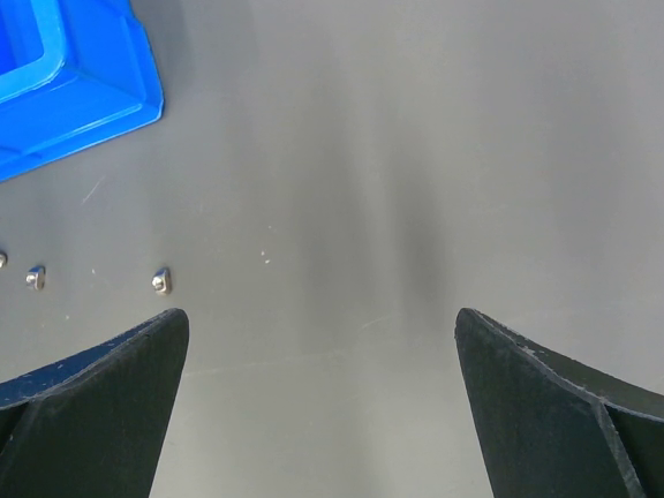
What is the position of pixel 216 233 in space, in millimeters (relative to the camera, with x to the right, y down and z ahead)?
(-66, -9, 257)

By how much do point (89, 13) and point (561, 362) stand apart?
0.785 feet

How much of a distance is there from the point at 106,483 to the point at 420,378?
0.172m

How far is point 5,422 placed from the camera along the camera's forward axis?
0.220 ft

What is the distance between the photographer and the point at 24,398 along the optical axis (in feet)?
0.251

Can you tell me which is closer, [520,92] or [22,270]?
[520,92]

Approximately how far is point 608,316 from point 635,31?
0.137 meters

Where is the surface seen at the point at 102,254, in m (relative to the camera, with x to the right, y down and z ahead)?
(-0.139, 0.003, 0.271)

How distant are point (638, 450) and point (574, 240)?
0.598 feet

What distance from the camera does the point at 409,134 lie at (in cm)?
23.5

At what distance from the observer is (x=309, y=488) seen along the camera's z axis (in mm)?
251

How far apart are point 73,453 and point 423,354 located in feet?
0.598

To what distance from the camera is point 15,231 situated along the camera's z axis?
0.925 ft

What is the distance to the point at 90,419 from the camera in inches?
3.53

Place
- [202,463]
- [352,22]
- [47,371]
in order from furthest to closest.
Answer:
[202,463] → [352,22] → [47,371]

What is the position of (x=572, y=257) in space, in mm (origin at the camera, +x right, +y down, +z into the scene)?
(119, 4, 222)

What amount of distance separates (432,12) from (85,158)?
21.4 cm

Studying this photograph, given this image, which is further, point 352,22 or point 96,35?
point 352,22

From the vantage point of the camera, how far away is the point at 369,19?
0.779 feet

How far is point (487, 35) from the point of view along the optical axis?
227mm

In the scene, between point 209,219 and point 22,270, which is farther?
point 22,270

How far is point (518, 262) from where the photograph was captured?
0.227 metres

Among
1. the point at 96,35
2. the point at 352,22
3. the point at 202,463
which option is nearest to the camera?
the point at 96,35
